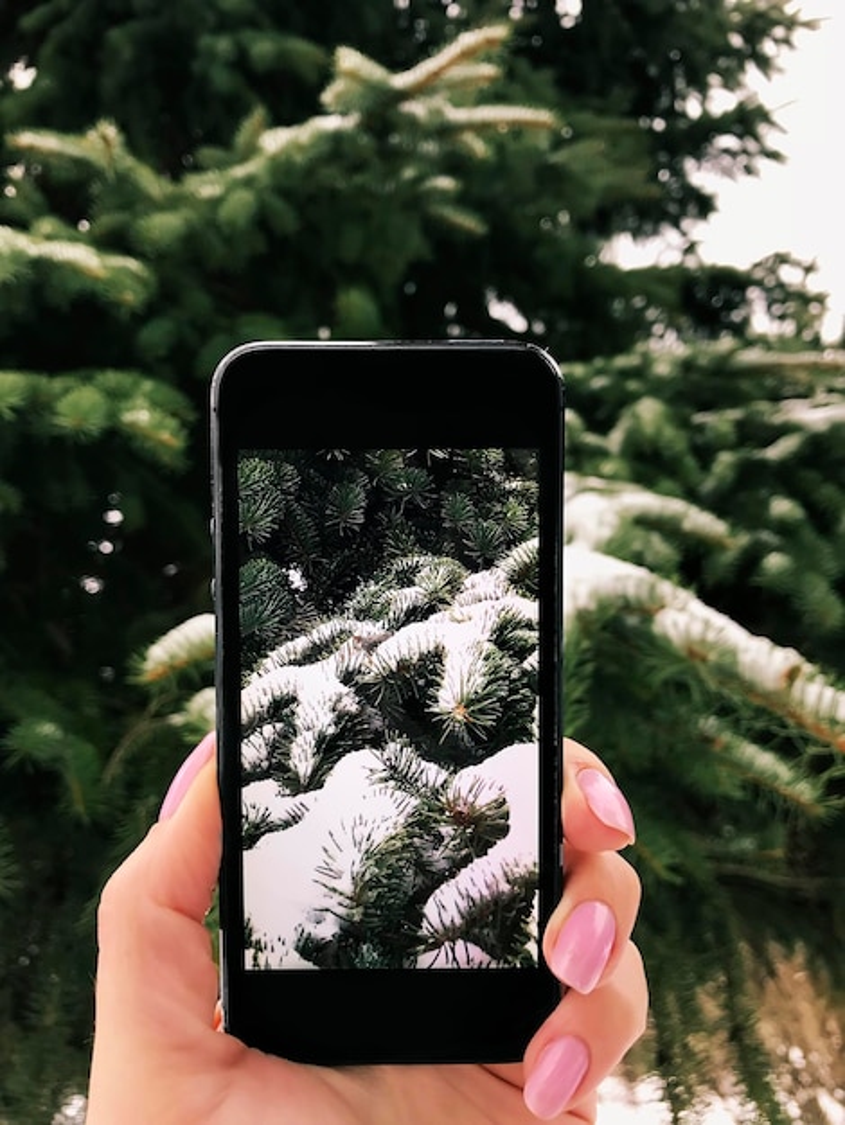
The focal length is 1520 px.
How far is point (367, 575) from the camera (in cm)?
26.3
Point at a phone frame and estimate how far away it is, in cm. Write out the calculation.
Pixel: (400, 421)
Edge pixels: (383, 1057), (394, 345)
Size in the image = sqrt((394 - 383)^2 + (1057 - 345)^2) = 712 px
True size: about 12.3 cm
Distance from the camera = focal length * true size / size in the image = 1520 * 12.3 / 712 = 26.3 cm
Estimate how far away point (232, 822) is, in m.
0.26
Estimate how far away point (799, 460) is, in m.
0.39
